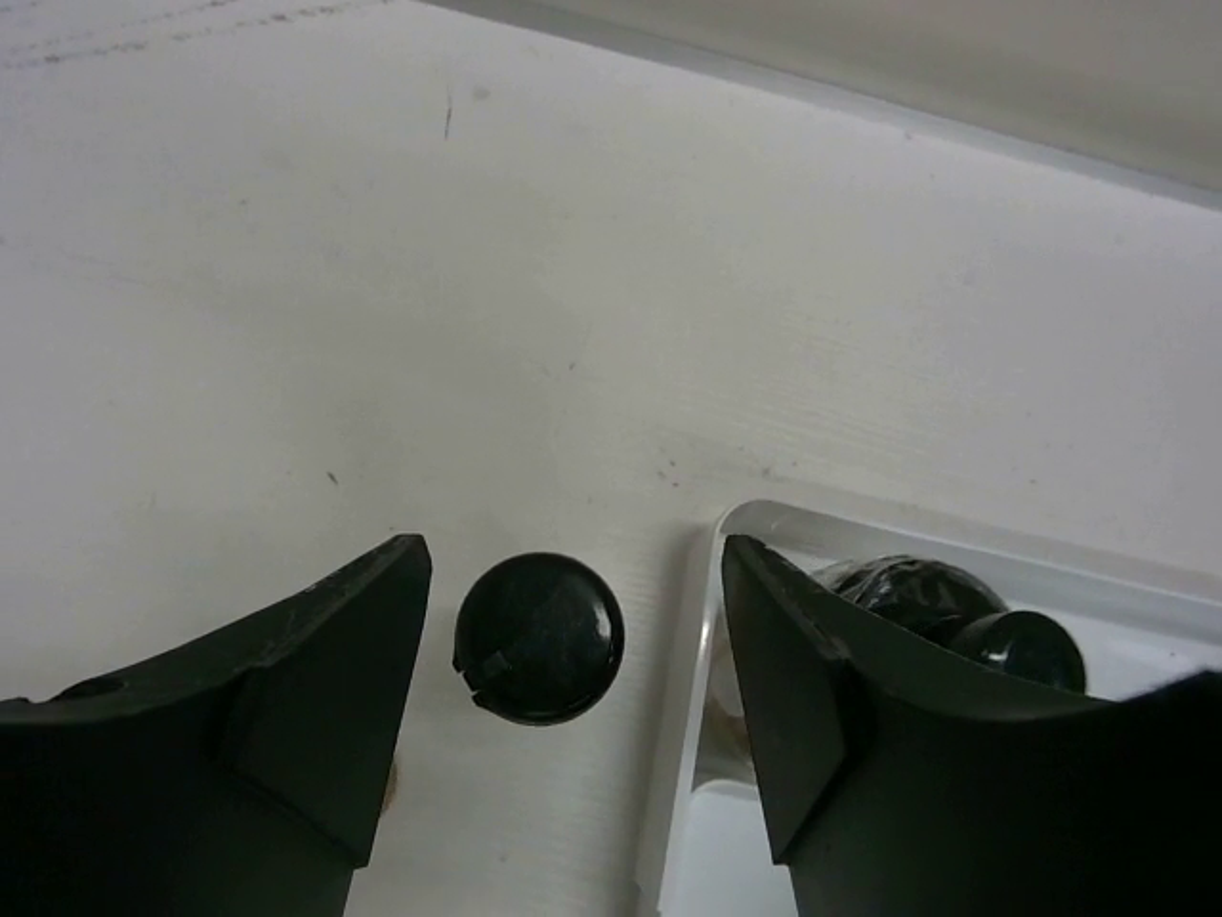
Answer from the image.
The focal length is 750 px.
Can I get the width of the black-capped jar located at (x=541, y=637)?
0.041 metres.
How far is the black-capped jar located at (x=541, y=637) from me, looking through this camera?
0.179 metres.
